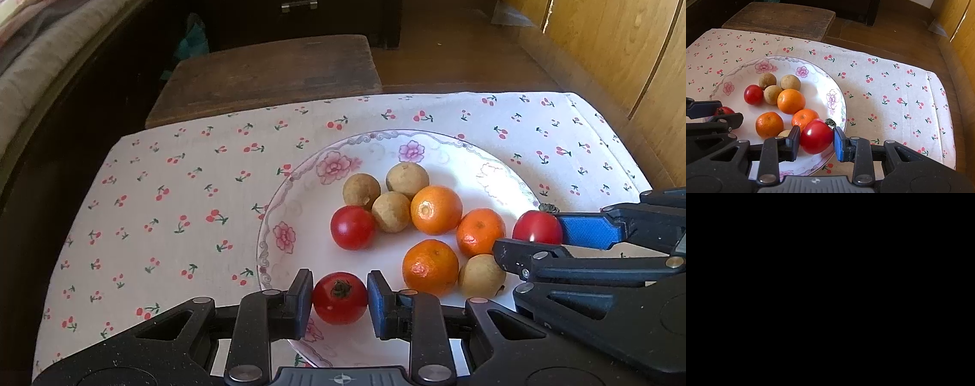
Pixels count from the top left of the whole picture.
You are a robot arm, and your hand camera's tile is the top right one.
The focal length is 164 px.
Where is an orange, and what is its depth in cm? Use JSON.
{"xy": [804, 117], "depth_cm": 18.7}
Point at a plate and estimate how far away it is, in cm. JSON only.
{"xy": [831, 93], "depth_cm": 21.6}
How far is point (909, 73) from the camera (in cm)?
27.6
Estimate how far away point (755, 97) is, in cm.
20.9
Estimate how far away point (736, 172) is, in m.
0.06
